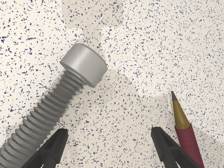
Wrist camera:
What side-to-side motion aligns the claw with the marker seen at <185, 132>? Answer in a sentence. With respect to the gripper tips, the lateral displacement of the marker seen at <185, 132> is 7 centimeters right.
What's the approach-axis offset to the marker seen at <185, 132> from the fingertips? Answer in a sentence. Measured along the approach axis, the fingertips are short of the marker seen at <185, 132> by 2 centimeters.
